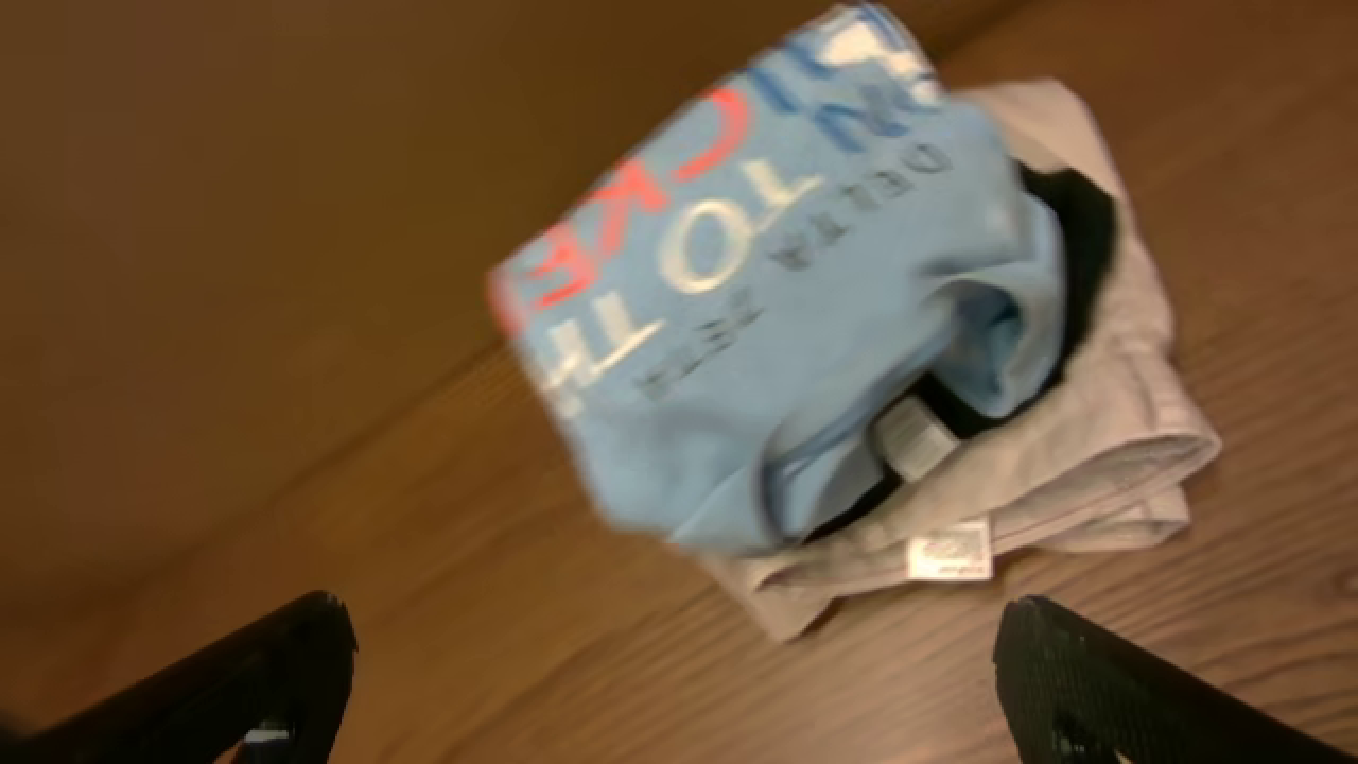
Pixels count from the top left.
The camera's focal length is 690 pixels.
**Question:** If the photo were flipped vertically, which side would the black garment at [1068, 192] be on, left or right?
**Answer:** right

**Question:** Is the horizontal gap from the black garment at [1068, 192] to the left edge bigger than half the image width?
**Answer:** yes

